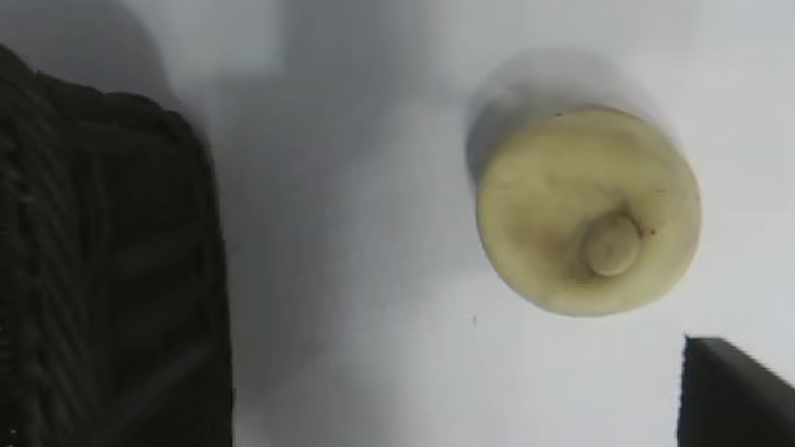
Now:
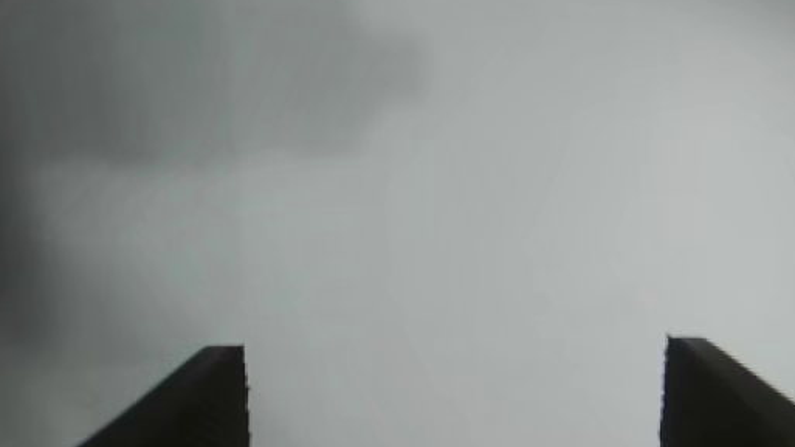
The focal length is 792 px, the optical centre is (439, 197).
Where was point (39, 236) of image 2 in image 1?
[311, 263]
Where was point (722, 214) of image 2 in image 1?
out of view
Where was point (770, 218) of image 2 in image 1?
out of view
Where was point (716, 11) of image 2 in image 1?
out of view
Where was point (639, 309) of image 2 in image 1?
out of view
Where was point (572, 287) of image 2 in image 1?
out of view
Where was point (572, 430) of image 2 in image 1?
out of view
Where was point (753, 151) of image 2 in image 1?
out of view
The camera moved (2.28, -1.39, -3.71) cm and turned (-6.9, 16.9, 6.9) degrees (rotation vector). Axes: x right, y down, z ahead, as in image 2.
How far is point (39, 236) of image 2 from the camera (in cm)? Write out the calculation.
Same point in image 1: (311, 263)
Lens distortion: small
Corrected for the turn = (311, 263) rotated by (6.9, -16.9, -6.9) degrees = (57, 200)
Parallax in y = 200 - 236 = -36 px
Pixels from centre = 200 - 197 = 3 px
Depth = (focal length * move down - pixels from centre * move ahead) / parallax = (792 * (-1.39) - 3 * (-3.71)) / (-36) = (-1100.88 - (-11.13)) / (-36) = -1089.75 / (-36) = 30.3 cm
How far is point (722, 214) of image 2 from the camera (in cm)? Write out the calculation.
Same point in image 1: out of view, so can't triangulate
Estimated depth ~ 30.4 cm
